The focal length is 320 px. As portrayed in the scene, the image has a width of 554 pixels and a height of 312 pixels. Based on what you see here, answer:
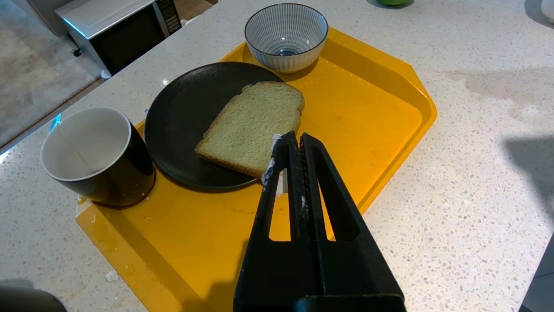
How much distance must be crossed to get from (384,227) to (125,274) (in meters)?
0.27

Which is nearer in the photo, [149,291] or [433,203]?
[149,291]

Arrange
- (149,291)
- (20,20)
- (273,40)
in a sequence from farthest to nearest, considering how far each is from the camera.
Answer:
(20,20) > (273,40) > (149,291)

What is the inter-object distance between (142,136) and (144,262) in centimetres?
16.6

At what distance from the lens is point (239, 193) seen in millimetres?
368

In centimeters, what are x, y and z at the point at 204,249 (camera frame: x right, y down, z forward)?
(-7.8, 10.1, 33.8)

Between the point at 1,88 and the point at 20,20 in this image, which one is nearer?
the point at 1,88

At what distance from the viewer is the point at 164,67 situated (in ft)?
1.61

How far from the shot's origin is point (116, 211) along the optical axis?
35.9cm

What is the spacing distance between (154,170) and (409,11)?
0.48 metres

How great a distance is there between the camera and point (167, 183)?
0.38 meters

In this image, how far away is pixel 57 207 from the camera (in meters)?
0.37

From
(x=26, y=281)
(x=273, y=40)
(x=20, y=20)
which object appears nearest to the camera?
(x=26, y=281)

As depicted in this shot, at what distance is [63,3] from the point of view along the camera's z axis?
1549 mm

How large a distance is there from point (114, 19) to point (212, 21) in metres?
1.22

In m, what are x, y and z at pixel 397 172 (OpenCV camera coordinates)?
(0.143, 0.020, 0.381)

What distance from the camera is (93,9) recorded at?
152.7 centimetres

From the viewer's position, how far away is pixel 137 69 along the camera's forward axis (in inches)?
19.35

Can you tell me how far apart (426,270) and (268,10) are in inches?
15.34

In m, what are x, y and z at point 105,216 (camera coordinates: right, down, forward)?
(-0.186, 0.065, 0.336)

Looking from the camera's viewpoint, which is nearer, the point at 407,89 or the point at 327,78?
the point at 407,89

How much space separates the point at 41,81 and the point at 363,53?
74.44 inches

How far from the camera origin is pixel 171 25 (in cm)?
173.1
